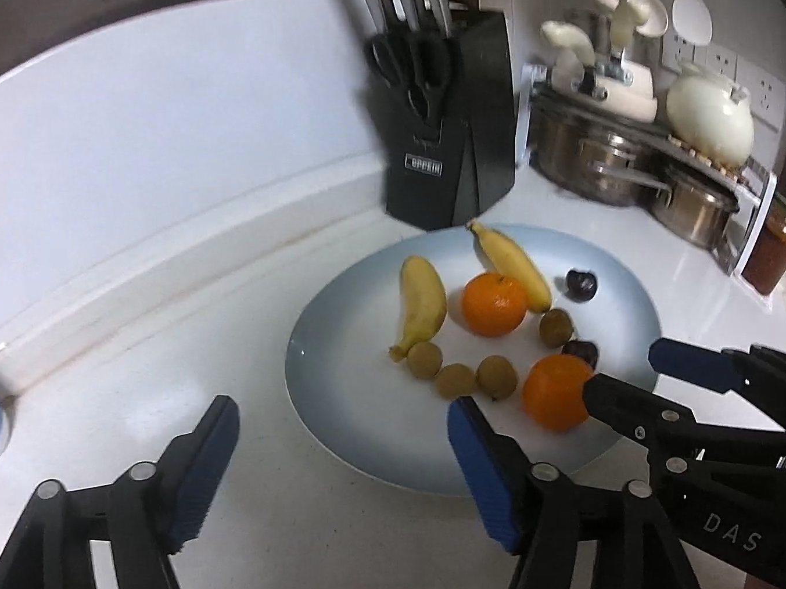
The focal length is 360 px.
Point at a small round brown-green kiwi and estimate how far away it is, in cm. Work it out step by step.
Pixel: (423, 358)
Edge pixels: (424, 342), (424, 379)
Size in the image = 379 − 342 = 37 px
Physical size ≈ 2.3 cm
Depth = focal length × physical size ÷ size in the image = 360 × 2.3 ÷ 37 = 22.4 cm
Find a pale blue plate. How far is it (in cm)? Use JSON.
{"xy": [377, 418], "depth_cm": 20.2}
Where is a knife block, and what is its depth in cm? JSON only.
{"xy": [449, 172], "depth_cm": 30.5}
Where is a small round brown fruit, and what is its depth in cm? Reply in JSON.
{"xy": [455, 381], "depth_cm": 20.2}
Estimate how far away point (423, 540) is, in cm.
15.1
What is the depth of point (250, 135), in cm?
28.2
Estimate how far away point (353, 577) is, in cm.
13.9
